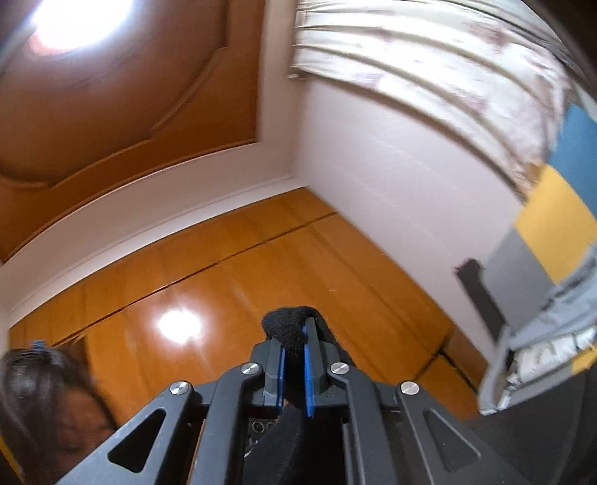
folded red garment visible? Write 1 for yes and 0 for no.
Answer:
0
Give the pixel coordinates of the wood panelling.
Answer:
(231,268)
